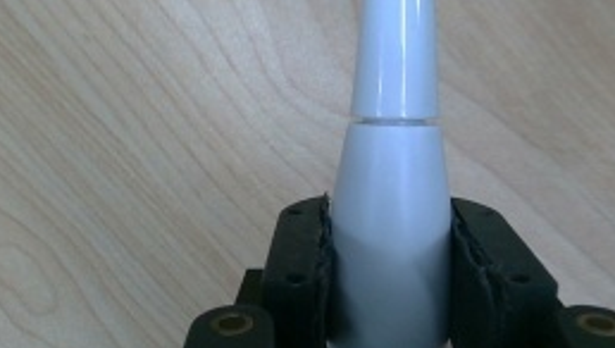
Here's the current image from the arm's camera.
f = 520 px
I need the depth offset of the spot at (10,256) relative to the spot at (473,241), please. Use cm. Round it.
Just about 7 centimetres.

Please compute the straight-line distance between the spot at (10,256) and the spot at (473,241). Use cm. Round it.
It's about 13 centimetres.

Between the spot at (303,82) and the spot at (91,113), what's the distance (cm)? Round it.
My estimate is 6 centimetres.

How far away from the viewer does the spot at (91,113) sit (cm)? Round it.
Maybe 16 centimetres.

